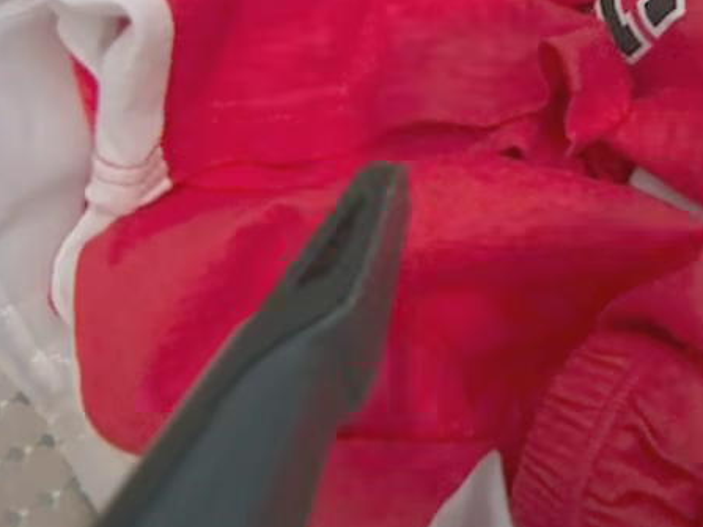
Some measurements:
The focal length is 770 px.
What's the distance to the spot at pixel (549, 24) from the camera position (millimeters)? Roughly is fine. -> Approximately 185 millimetres
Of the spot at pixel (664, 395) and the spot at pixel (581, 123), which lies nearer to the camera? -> The spot at pixel (664, 395)
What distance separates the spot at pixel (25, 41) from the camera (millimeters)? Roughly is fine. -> Approximately 188 millimetres
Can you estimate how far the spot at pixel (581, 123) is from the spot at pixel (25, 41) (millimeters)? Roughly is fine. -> Approximately 128 millimetres
